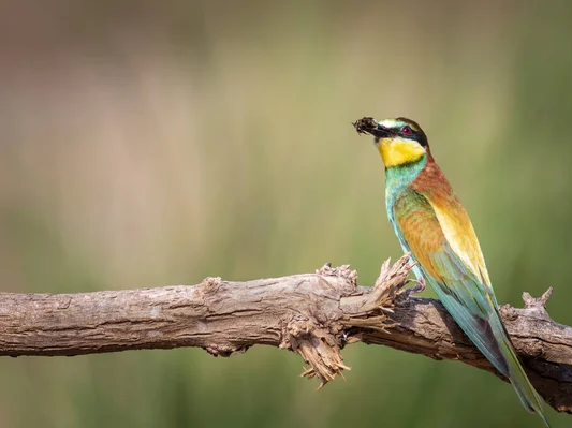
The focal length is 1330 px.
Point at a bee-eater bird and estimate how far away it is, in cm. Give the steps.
Pixel: (443, 244)
Opposite edges: (370, 117), (546, 424)
Apparent span = √((546 - 370)² + (424 - 117)²) = 354 px
Physical span ≈ 25.0 cm
Depth = focal length × physical span / apparent span = 1330 × 25.0 / 354 = 93.9 cm
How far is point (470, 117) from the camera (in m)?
1.194
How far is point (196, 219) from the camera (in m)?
1.168
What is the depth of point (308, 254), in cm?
109.3
